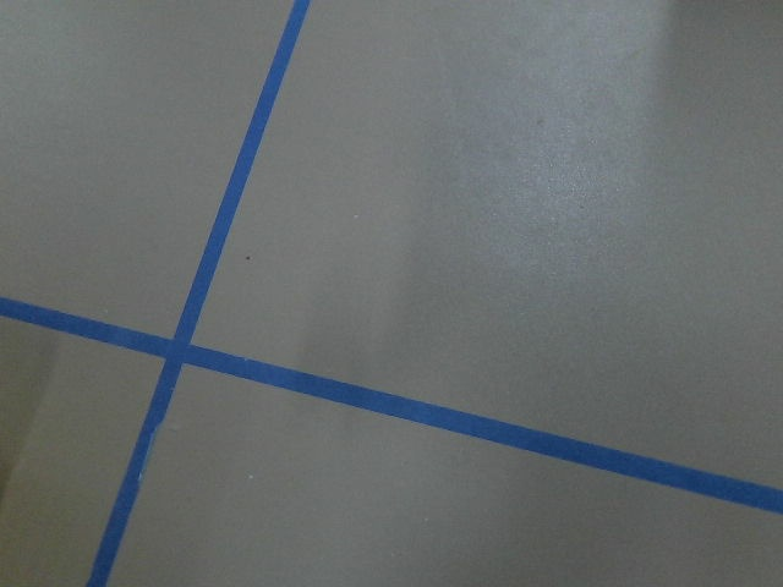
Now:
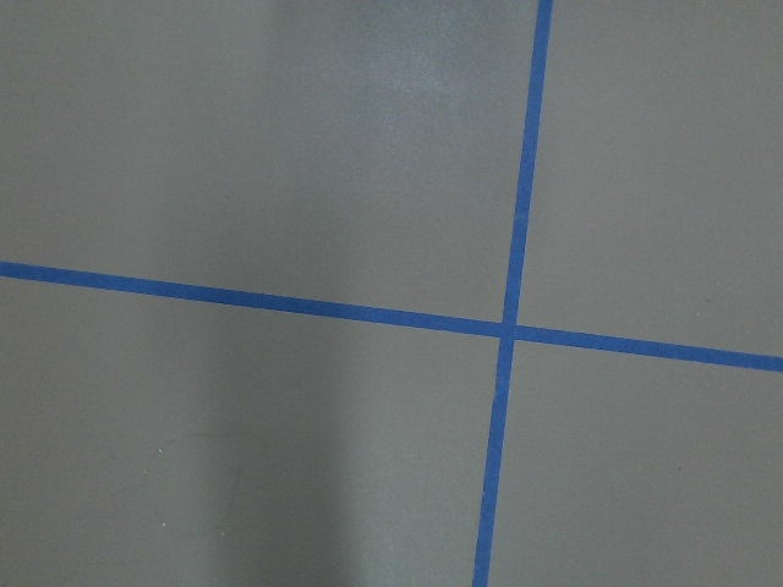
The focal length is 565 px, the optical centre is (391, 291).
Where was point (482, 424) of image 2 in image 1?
out of view
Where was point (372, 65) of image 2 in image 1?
out of view
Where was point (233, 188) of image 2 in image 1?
[595, 299]
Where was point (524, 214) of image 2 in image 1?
out of view
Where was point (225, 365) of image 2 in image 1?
[576, 560]
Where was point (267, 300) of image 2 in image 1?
[643, 466]
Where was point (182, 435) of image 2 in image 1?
out of view
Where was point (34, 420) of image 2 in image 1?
out of view
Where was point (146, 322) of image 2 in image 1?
[461, 476]
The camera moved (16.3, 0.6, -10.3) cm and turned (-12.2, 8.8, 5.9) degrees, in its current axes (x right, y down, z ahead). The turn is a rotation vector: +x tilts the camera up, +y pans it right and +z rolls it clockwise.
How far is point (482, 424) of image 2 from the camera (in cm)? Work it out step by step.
Match in image 1: out of view, so can't triangulate
Estimated depth ≈ 38.6 cm
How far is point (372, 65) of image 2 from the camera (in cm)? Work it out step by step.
Match in image 1: out of view, so can't triangulate
Estimated depth ≈ 39.4 cm
